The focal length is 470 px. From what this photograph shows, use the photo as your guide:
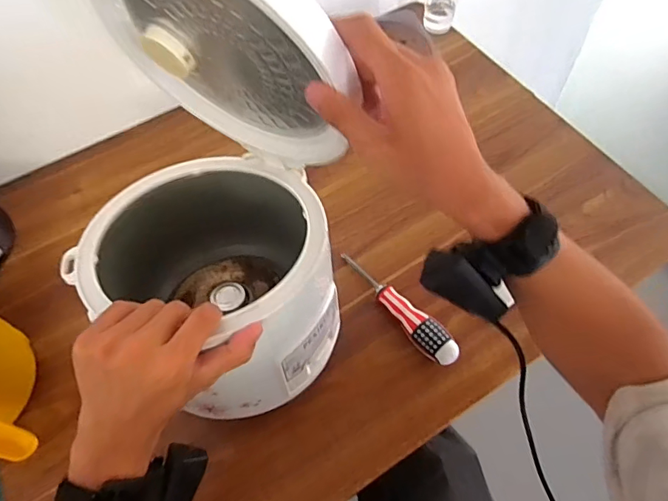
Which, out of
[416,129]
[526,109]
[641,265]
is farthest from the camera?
[526,109]

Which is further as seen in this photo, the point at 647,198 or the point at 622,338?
the point at 647,198

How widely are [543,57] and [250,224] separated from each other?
1.202m

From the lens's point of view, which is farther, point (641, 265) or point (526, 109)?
point (526, 109)

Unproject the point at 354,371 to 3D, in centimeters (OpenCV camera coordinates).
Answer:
(2.4, 13.8, 51.6)

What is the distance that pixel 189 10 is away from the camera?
0.326 metres

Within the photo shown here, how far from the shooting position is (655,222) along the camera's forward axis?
0.591 metres

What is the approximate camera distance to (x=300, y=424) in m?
0.498

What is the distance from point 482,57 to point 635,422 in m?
0.643

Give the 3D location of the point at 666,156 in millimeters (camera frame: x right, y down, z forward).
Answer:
(920, -257, 1282)

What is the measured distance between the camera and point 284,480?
477mm

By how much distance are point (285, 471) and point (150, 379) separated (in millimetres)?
247

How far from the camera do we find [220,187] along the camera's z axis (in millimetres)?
460

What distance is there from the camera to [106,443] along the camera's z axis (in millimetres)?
321

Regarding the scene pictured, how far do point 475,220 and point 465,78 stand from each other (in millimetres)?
508

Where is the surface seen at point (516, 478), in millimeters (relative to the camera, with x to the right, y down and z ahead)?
(259, 324, 632)

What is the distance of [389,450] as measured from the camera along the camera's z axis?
478 millimetres

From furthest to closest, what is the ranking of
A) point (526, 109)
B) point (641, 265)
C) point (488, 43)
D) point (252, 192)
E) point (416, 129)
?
point (488, 43), point (526, 109), point (641, 265), point (252, 192), point (416, 129)

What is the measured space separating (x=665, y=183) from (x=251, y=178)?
1.344 metres

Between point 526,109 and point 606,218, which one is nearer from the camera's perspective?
point 606,218

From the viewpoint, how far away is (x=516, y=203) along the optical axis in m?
0.311

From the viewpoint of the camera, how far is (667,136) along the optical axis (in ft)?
4.121

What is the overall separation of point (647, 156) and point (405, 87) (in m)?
1.369
